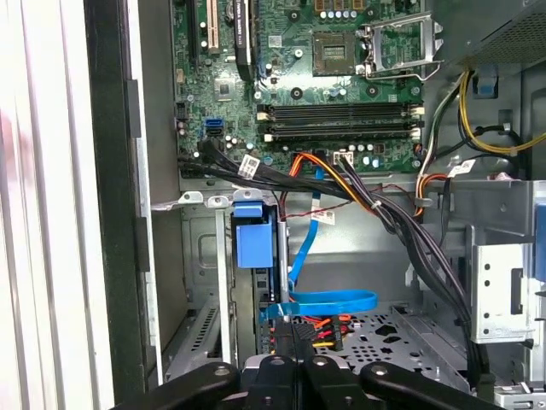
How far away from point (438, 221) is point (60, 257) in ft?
1.267

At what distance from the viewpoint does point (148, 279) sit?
0.196 m

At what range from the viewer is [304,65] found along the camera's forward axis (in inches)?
13.23

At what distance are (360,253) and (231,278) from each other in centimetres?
19.7

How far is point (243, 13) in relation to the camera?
26.4 centimetres

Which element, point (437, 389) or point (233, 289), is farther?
point (233, 289)

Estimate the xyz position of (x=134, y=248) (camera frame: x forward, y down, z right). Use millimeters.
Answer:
(190, 22, -77)

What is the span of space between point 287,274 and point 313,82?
208mm

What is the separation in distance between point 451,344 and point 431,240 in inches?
3.64

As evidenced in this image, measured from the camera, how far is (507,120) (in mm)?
349

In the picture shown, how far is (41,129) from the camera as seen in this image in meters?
0.358

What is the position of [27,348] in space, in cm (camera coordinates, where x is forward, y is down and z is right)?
(37.5, 15.7, -27.2)

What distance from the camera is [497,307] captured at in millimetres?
204

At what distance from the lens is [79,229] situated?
0.365 meters

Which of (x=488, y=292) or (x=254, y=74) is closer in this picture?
(x=488, y=292)

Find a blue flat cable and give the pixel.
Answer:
(329, 301)

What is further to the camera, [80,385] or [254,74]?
[80,385]

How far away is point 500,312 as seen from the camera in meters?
0.205
